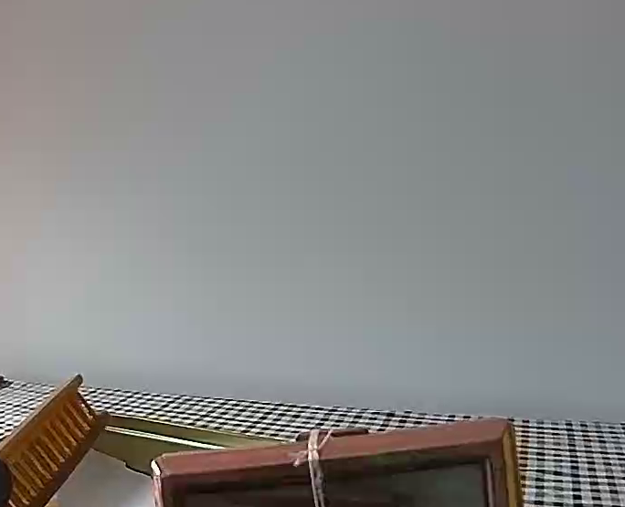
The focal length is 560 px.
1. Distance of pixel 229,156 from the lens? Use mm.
560
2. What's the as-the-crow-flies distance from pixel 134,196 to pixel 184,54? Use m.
0.164
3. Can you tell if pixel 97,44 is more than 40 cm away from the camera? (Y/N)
Y
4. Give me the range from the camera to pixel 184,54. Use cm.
56.9
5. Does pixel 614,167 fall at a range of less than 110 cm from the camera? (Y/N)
Y
